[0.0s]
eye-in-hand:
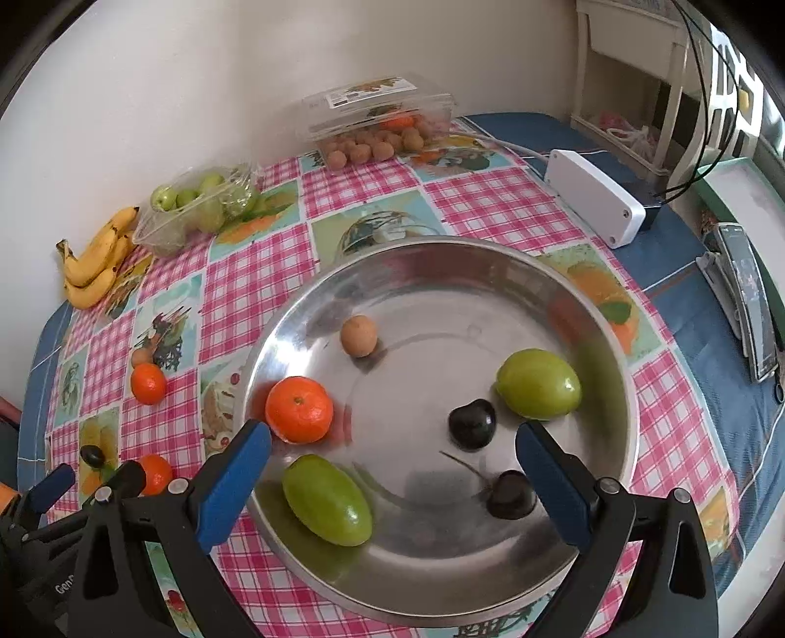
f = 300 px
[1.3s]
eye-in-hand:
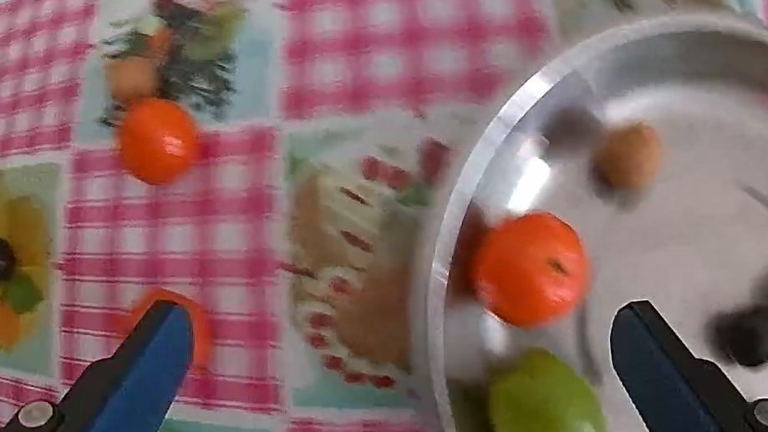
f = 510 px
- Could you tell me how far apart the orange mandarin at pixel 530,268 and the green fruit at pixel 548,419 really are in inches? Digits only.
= 2.0
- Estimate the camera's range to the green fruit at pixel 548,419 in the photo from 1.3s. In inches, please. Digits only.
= 5.7
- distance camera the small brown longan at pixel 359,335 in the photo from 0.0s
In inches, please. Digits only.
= 7.4
